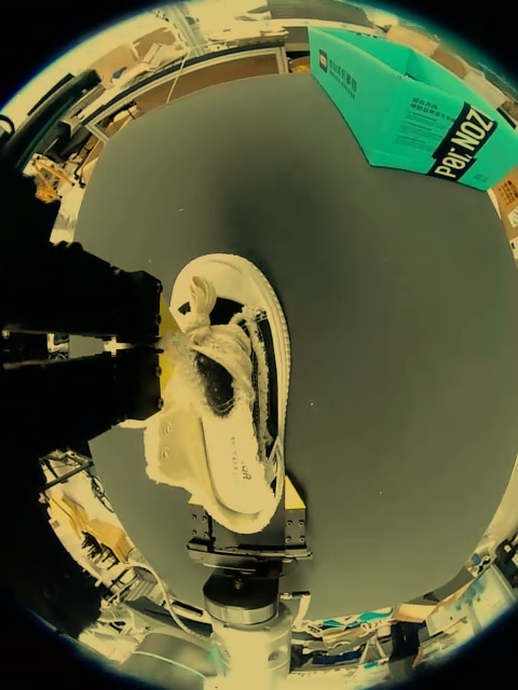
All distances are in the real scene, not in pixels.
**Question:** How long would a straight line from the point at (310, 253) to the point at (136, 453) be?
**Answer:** 31.3 cm

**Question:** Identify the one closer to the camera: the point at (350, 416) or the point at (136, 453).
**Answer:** the point at (350, 416)

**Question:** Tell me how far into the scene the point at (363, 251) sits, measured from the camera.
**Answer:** 19.6 cm

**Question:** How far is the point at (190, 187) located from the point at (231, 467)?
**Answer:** 31.8 cm

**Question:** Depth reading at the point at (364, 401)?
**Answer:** 19.8 cm

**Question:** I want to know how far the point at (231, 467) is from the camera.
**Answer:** 19.1 cm

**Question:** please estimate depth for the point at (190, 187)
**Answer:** 22.1 cm

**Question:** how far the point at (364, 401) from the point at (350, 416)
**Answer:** 2.0 cm

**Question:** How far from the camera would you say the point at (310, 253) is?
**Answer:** 20.3 cm

